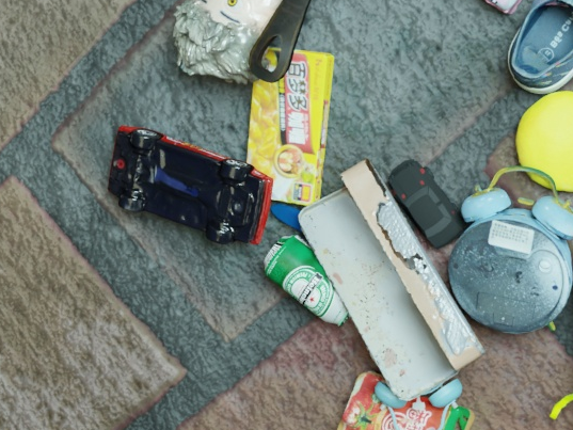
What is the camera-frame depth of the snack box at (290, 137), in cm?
98.1
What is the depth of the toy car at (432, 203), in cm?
95.9
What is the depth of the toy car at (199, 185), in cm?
99.3
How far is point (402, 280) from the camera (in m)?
0.88
